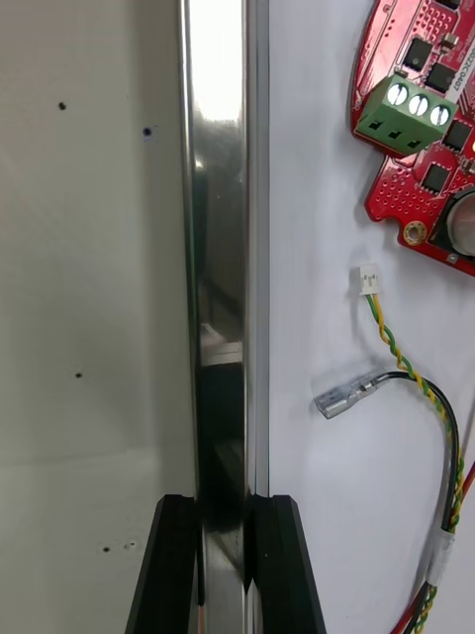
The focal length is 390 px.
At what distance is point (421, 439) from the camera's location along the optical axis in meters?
0.14

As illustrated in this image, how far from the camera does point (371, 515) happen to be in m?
0.15

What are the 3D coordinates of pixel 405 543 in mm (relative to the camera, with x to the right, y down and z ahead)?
(70, 90, 153)

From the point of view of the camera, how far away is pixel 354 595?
0.16 meters

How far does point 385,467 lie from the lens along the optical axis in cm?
14.2

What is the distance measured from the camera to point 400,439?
14.0 centimetres

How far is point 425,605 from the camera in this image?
15.4cm

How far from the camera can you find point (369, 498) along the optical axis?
0.14m

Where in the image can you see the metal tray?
[222,198]

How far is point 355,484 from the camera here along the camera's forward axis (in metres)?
0.14
